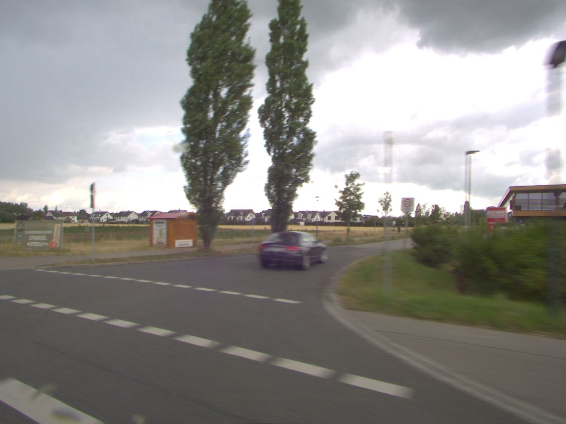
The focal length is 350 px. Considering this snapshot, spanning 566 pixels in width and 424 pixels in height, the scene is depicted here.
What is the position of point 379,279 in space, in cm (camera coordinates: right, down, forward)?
(290, 197, 1068)

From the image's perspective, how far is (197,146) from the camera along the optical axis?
18.0 meters

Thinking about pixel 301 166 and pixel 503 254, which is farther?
pixel 301 166

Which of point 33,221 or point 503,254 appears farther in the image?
point 33,221

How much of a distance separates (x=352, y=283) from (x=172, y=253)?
11.1 meters

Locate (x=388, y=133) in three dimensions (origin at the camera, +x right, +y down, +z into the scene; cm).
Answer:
(227, -164, 768)

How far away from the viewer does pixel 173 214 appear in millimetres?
23878

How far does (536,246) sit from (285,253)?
23.1 feet

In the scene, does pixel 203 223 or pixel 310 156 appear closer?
pixel 203 223

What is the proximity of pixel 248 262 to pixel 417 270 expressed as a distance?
22.7 feet

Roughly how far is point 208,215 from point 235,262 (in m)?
3.86

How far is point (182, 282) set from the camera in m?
9.30

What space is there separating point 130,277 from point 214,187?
8133 mm

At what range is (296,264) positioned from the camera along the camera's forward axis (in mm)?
12347

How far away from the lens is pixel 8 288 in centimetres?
777

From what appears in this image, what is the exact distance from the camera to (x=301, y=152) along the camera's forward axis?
23.5m

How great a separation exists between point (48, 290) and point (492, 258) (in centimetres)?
1217

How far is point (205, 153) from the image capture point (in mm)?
17345

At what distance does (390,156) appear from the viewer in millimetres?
7757

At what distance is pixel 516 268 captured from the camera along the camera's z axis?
9.35 meters

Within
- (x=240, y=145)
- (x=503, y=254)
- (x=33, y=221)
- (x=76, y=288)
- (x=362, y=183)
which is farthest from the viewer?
(x=362, y=183)

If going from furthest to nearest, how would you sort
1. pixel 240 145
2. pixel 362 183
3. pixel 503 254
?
pixel 362 183, pixel 240 145, pixel 503 254

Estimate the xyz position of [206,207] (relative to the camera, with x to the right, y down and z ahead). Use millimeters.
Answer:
(-4047, -202, 17985)
